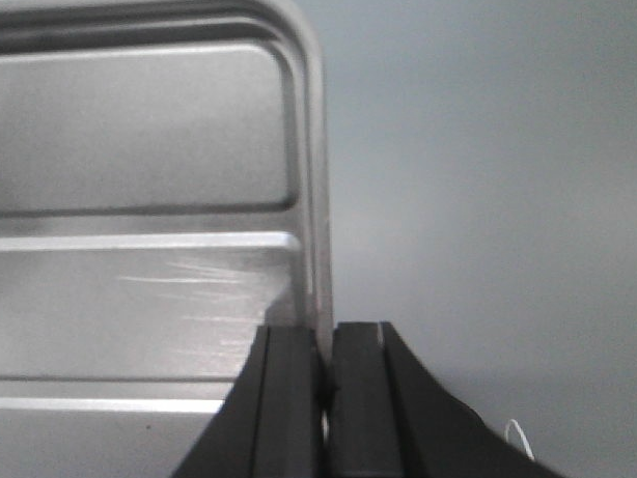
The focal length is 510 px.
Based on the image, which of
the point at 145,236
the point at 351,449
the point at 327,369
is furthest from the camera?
the point at 145,236

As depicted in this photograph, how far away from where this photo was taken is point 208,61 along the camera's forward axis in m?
0.110

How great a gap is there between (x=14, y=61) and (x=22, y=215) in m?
0.040

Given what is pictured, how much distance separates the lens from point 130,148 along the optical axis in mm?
118

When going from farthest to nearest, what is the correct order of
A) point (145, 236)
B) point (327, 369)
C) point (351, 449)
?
point (145, 236) > point (327, 369) > point (351, 449)

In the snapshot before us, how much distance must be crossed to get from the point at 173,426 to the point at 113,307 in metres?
0.039

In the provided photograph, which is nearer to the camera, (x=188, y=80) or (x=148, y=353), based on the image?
(x=188, y=80)

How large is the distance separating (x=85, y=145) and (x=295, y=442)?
8.4 cm

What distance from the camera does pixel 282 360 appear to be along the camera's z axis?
0.318ft

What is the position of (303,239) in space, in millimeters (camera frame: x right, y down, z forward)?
(-4, 0, 120)

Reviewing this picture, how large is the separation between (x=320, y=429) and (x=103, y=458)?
9.4 cm

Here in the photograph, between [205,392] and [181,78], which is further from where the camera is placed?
[205,392]

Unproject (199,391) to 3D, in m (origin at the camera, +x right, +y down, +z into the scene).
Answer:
(-0.034, 0.044, 0.151)

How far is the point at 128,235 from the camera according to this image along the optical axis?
14.0 centimetres

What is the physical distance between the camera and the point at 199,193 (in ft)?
0.390

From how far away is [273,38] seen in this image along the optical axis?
105mm

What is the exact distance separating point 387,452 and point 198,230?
8.3cm

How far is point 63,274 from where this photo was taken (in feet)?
0.469

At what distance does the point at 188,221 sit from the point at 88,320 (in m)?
0.046

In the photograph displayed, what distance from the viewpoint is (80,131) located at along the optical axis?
0.388 feet

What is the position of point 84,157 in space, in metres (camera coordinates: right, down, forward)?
(-0.056, -0.020, 0.122)

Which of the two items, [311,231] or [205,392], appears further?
[205,392]

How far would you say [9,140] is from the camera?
0.422ft
